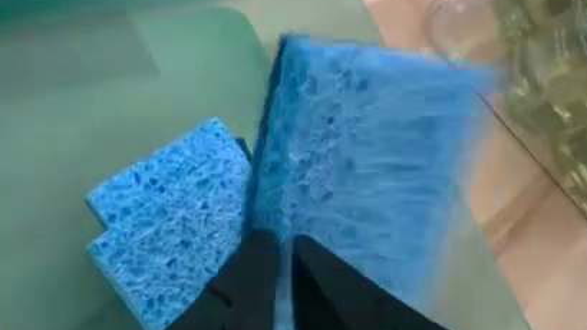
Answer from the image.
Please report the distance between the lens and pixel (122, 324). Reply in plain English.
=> Relative to the camera, pixel (122, 324) sits at a depth of 18.0 cm.
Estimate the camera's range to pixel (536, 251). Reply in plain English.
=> Pixel (536, 251) lies at roughly 32.2 cm from the camera.
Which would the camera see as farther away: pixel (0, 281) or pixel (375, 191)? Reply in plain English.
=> Between pixel (0, 281) and pixel (375, 191), the greater distance from the camera belongs to pixel (0, 281).
